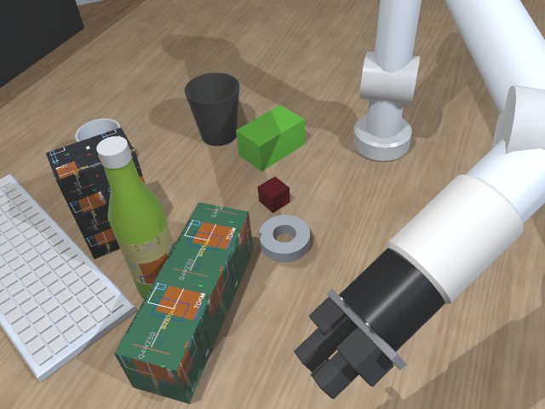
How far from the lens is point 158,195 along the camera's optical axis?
777 mm

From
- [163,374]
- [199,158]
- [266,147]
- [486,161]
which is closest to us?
[486,161]

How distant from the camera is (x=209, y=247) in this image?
1.956 feet

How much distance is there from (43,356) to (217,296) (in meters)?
0.21

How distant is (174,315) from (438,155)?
504mm

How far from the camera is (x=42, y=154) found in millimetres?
862

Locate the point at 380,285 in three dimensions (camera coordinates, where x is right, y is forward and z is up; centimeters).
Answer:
(7.5, 35.2, -5.6)

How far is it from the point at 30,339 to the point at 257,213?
33.5 cm

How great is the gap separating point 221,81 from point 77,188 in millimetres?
335

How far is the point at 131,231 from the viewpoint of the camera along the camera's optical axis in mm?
542

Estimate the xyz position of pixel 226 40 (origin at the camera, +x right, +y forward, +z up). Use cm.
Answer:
(-10.2, 111.1, 36.1)

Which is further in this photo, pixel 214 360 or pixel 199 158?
pixel 199 158

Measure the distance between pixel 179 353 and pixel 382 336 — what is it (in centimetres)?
24.2

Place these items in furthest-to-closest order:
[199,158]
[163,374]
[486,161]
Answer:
[199,158] > [163,374] > [486,161]

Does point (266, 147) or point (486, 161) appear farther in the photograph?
point (266, 147)

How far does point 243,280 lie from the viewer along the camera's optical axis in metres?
0.66

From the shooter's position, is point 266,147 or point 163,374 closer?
point 163,374

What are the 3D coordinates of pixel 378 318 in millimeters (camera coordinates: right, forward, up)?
(71, 338, -76)

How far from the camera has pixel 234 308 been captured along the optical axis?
2.066 feet

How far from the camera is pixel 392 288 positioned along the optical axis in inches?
13.53

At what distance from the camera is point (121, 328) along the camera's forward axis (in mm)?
617

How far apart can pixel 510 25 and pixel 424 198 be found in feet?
1.20

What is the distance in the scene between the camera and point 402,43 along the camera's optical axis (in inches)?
26.93
